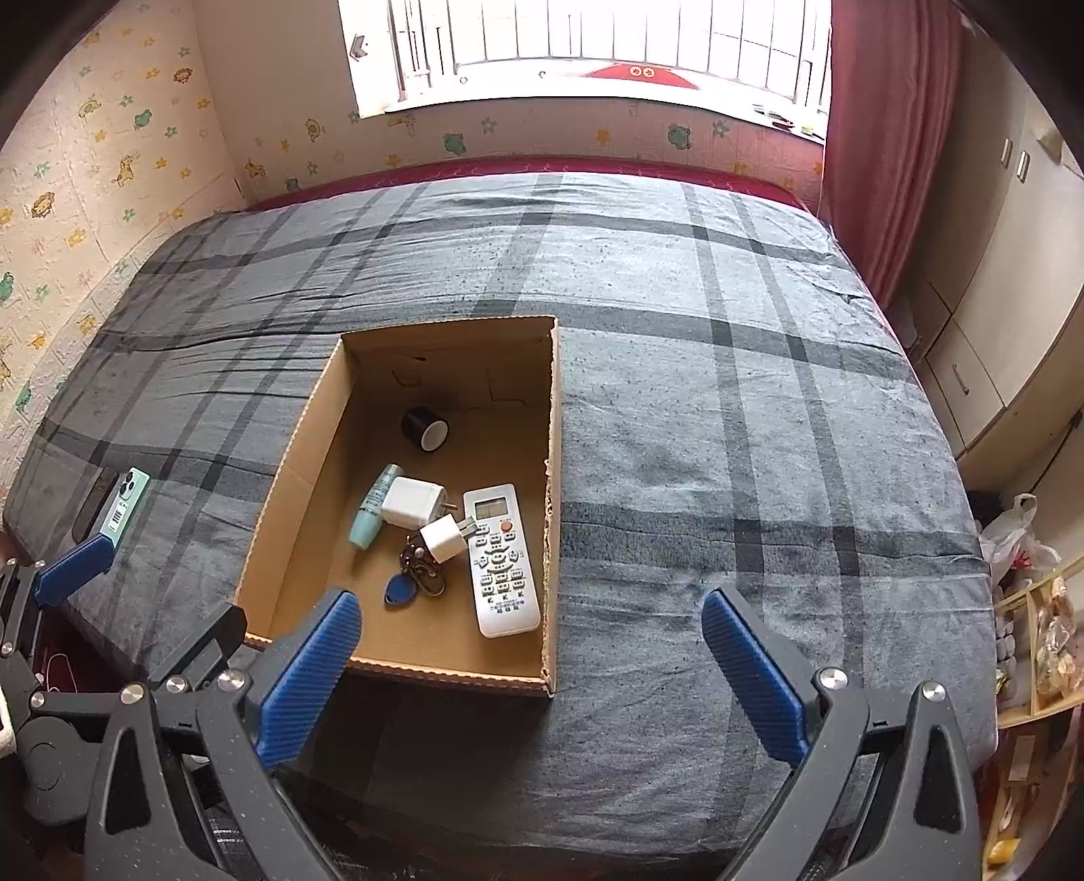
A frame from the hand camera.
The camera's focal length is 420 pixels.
The white remote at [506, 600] narrower than 2 centimetres?
(A) Yes
(B) No
B
Moving the white remote toward the cardboard box at [491, 374]: up or down, as seen in the picture?
(A) down
(B) up
B
